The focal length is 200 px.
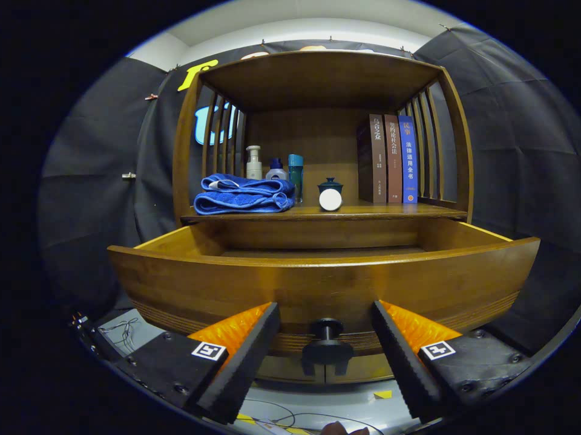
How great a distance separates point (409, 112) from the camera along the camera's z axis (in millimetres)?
443

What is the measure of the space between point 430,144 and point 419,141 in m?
0.042

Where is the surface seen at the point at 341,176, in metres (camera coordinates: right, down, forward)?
(0.162, -0.156, 0.624)

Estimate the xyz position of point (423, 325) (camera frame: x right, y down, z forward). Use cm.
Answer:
(7.4, 7.3, 7.9)

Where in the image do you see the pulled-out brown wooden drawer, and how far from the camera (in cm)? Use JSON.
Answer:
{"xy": [321, 284], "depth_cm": 13.7}

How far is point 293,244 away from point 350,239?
125mm

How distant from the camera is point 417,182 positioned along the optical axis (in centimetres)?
43.3

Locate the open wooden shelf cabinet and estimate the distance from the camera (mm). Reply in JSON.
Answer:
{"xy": [321, 78], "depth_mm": 384}

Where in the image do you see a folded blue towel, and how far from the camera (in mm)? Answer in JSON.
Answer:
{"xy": [243, 194], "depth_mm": 355}

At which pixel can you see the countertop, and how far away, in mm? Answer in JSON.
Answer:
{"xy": [370, 211], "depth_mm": 308}

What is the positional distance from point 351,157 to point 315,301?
58.4 cm

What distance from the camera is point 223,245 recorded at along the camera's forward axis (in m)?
0.442

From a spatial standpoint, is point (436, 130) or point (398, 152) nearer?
point (436, 130)

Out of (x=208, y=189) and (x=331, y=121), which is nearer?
(x=208, y=189)

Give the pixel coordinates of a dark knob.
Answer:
[327,344]

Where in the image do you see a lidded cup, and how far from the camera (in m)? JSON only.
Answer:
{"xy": [330, 194], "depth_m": 0.334}

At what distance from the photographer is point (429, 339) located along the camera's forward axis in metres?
0.064

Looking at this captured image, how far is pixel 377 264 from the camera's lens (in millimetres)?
129

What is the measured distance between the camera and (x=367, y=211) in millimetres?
309

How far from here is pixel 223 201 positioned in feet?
1.137

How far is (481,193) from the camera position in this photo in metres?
0.580

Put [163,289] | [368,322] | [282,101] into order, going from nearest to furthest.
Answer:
[368,322] → [163,289] → [282,101]

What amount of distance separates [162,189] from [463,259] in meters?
1.415
